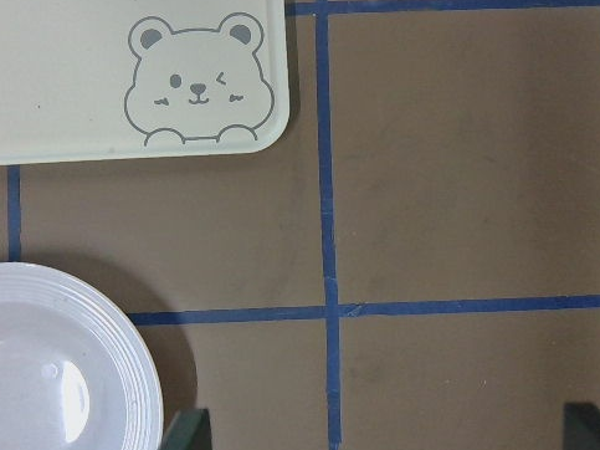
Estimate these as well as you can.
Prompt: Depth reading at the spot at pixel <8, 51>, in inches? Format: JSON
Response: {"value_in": 18.2}

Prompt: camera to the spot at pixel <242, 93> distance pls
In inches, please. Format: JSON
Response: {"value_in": 17.9}

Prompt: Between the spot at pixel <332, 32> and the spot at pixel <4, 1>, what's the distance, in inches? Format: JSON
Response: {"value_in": 10.1}

